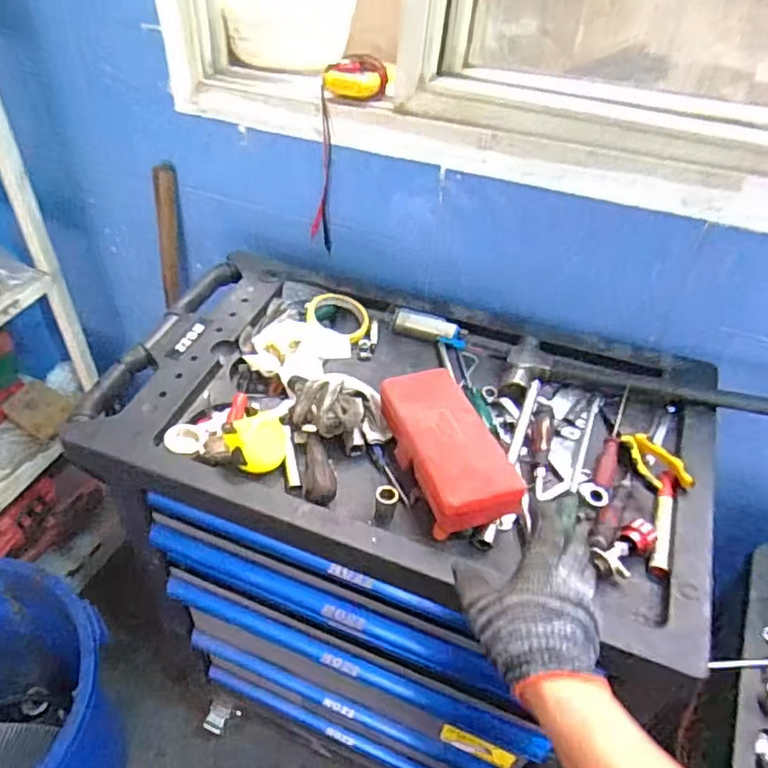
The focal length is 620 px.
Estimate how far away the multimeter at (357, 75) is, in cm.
88.9
